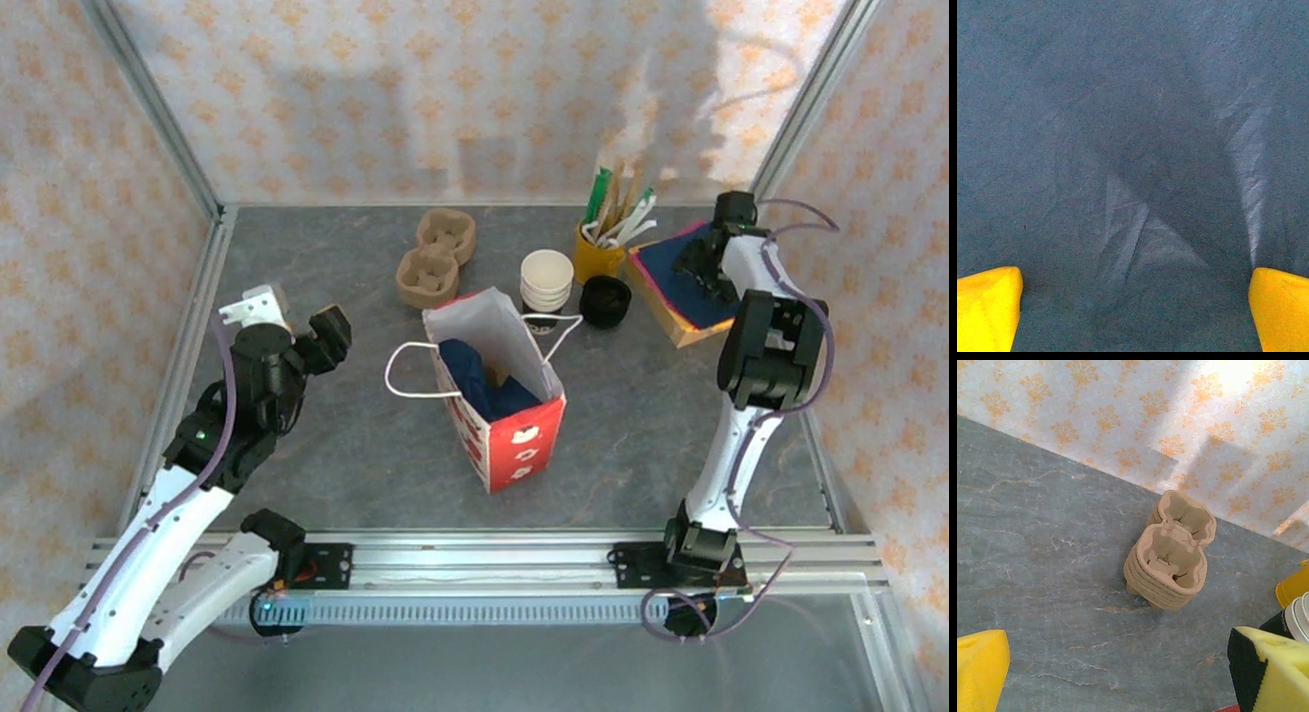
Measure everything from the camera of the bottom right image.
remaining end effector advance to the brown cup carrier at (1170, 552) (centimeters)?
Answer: 32.2cm from the fingertips.
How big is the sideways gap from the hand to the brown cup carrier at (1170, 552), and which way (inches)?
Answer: 3.2in to the right to line up with the brown cup carrier at (1170, 552).
